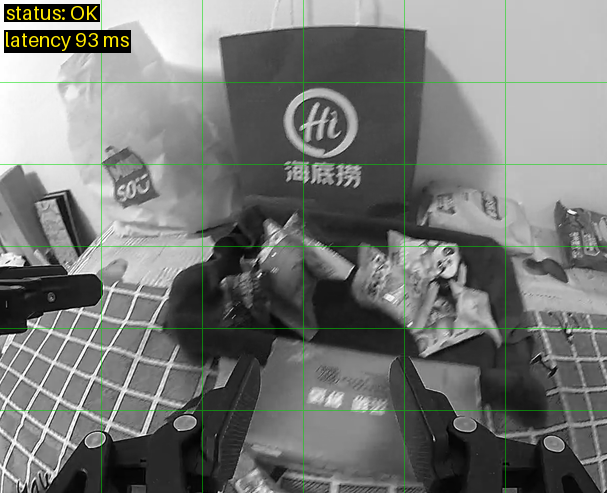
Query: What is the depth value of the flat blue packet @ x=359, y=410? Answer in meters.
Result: About 0.173 m.
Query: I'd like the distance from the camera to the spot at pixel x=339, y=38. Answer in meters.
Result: About 0.274 m.
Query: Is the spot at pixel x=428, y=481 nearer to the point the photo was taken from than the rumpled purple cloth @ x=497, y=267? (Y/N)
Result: Y.
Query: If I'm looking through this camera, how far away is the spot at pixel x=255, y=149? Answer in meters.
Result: About 0.387 m.
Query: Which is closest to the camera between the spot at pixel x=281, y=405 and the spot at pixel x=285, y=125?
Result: The spot at pixel x=281, y=405.
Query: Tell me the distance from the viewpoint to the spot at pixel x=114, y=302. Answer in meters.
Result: About 0.335 m.
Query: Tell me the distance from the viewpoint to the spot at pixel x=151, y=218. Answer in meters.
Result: About 0.435 m.
